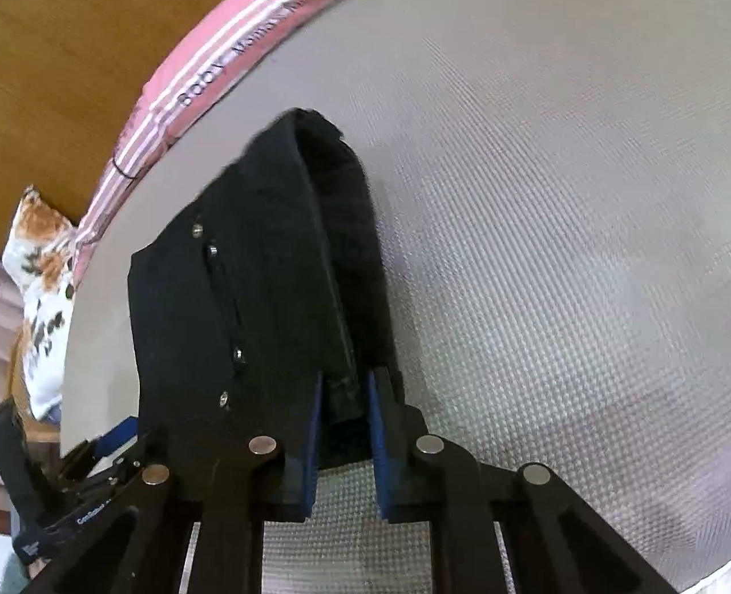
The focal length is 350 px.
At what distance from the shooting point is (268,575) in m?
0.157

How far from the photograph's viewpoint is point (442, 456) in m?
0.078

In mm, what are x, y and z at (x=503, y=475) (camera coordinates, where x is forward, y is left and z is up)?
(74, -34, -44)

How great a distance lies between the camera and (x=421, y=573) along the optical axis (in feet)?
0.395

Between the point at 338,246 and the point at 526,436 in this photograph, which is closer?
the point at 526,436

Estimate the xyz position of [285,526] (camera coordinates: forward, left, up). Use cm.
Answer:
(16.4, 4.3, -13.0)

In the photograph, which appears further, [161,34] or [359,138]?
[161,34]

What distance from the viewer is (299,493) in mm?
69

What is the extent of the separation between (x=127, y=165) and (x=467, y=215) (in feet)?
1.878

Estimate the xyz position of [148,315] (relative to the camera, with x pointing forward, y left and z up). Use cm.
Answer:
(25.0, 17.8, -1.7)

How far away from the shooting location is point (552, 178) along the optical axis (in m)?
0.146

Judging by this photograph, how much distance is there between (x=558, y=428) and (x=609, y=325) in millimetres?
45

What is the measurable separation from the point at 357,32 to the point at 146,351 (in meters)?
0.364

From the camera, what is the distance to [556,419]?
0.387 ft

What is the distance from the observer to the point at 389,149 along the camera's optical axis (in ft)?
0.686

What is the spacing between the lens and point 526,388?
129 millimetres

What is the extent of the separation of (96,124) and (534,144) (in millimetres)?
821

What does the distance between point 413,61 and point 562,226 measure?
0.591 feet

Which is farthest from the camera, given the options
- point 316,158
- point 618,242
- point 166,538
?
point 316,158

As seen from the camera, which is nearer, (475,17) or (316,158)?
(316,158)

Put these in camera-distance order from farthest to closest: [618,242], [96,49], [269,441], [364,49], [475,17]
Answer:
[96,49] → [364,49] → [475,17] → [618,242] → [269,441]

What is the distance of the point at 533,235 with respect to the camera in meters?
0.145

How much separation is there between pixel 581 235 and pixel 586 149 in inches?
1.92
